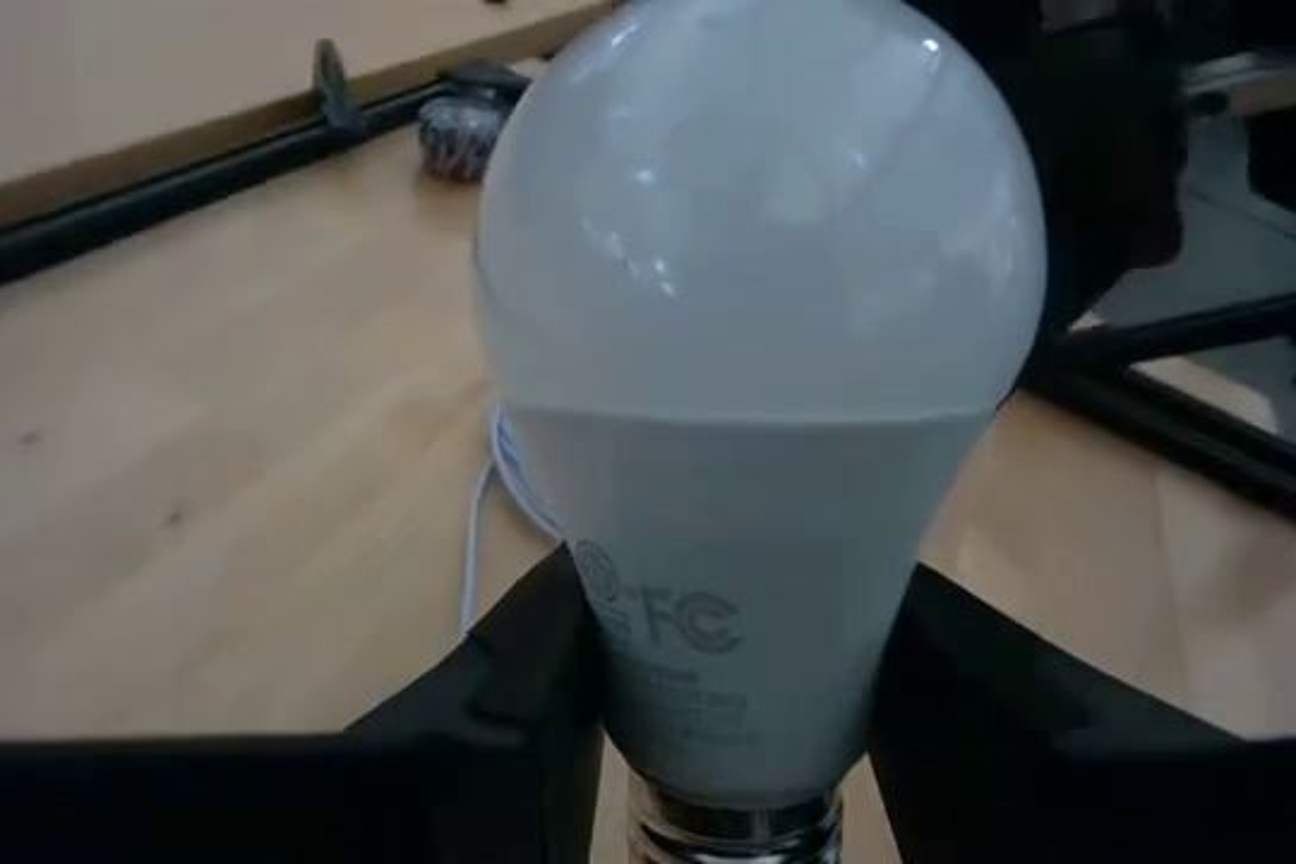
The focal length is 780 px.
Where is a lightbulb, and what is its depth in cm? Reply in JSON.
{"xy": [759, 241], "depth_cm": 5.9}
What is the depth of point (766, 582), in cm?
6.9
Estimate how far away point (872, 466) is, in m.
0.063
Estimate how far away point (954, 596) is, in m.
0.086
